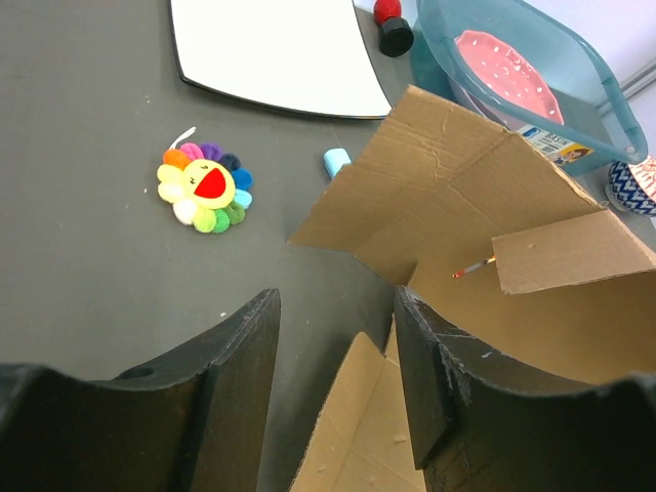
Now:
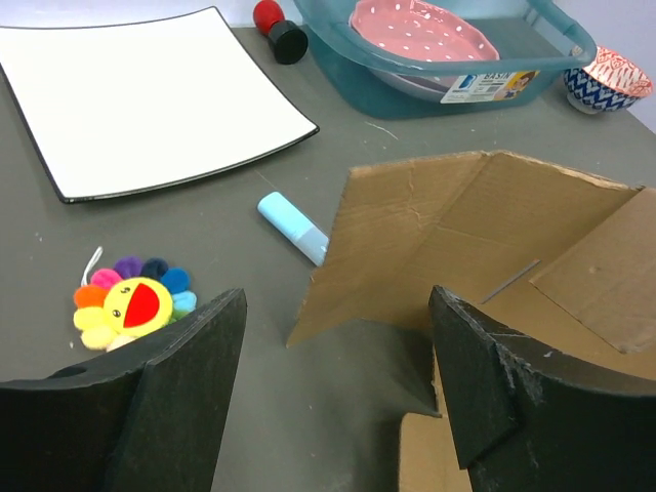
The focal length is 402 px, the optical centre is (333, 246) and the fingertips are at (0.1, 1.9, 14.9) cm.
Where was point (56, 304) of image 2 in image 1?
[144, 156]
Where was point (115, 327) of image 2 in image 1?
[187, 190]
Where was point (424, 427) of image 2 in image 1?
[369, 354]
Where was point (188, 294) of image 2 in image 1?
[246, 194]
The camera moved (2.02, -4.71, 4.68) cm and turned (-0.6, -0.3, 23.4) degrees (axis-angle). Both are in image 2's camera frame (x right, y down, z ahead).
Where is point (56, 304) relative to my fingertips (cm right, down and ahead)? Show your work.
Match in image 1: (144, 156)
Lens distortion: small
Without the rotation = (144, 156) rotated by (0.6, 0.3, -23.4) degrees = (125, 234)
Parallax in y = 234 - 304 = -70 px
Pixels from centre = 234 - 246 = -12 px
Depth = (focal length * move down - pixels from centre * move ahead) / parallax = (402 * (-4.71) - (-12) * 4.68) / (-70) = (-1893.42 - (-56.16)) / (-70) = -1837.26 / (-70) = 26.2 cm
Right of the camera: about -18.3 cm
Down from the camera: about 3.8 cm
Offset = (right, down, depth) - fingertips = (-18.3, 3.8, 26.2) - (0.1, 1.9, 14.9) = (-18.4, 1.9, 11.3) cm
Between the fingers? no
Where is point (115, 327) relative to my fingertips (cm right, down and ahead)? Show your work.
Match in image 1: (187, 190)
Lens distortion: small
Without the rotation = (187, 190) rotated by (0.6, 0.3, -23.4) degrees = (178, 248)
Parallax in y = 248 - 327 = -79 px
Pixels from centre = 248 - 246 = 2 px
Depth = (focal length * move down - pixels from centre * move ahead) / parallax = (402 * (-4.71) - 2 * 4.68) / (-79) = (-1893.42 - 9.36) / (-79) = -1902.78 / (-79) = 24.1 cm
Right of the camera = (x - centre x) * depth / focal length = (115 - 333) * 24.1 / 402 = -13.1 cm
Down from the camera = (y - centre y) * depth / focal length = (327 - 246) * 24.1 / 402 = 4.9 cm
Offset = (right, down, depth) - fingertips = (-13.1, 4.9, 24.1) - (0.1, 1.9, 14.9) = (-13.2, 3.0, 9.2) cm
Between the fingers? no
